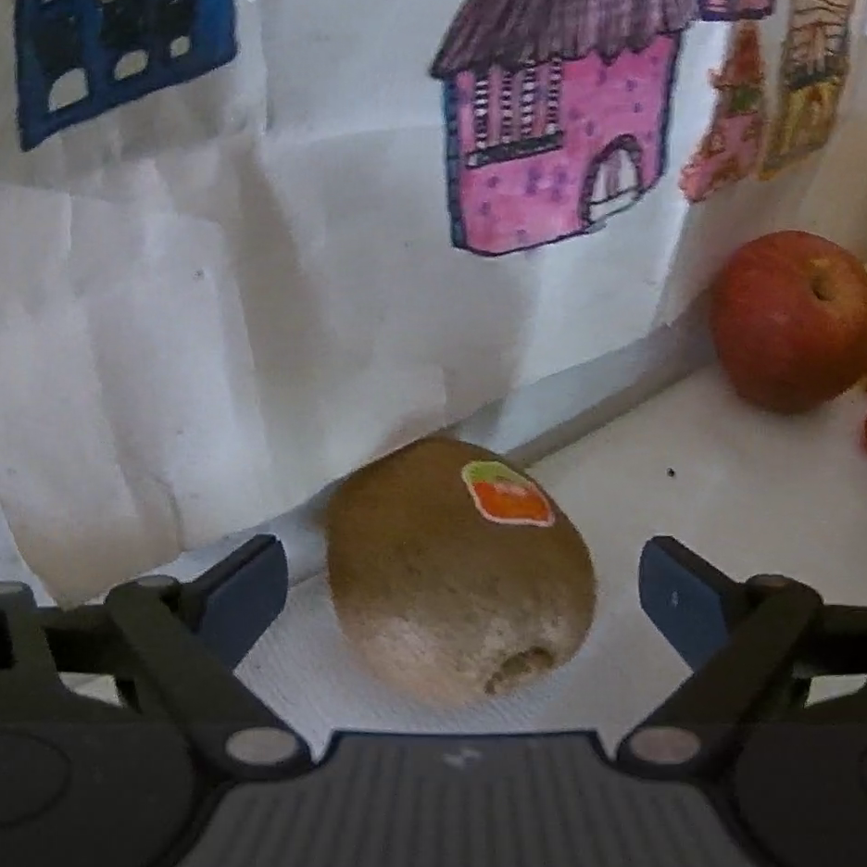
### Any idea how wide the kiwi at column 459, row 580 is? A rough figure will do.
Approximately 0.05 m.

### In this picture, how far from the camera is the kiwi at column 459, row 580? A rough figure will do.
The depth is 0.12 m.

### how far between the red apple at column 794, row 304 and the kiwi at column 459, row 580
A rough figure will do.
Around 0.16 m.

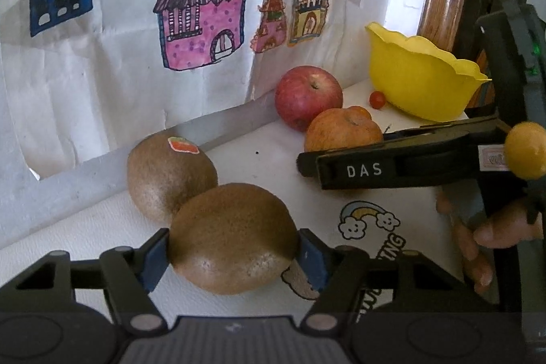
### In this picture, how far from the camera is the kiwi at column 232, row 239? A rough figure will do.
The depth is 0.12 m.

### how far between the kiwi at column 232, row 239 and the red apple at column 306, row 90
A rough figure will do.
Around 0.19 m.

